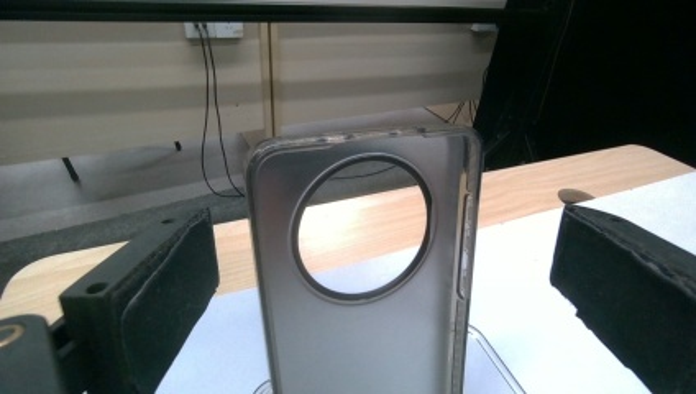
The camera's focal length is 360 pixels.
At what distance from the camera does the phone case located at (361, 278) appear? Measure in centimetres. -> 27 cm
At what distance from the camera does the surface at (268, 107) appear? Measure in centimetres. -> 136 cm
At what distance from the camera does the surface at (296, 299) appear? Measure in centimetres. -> 12 cm
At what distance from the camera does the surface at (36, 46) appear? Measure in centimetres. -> 94 cm
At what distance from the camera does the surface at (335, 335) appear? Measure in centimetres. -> 13 cm
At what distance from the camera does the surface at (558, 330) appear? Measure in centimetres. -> 24 cm
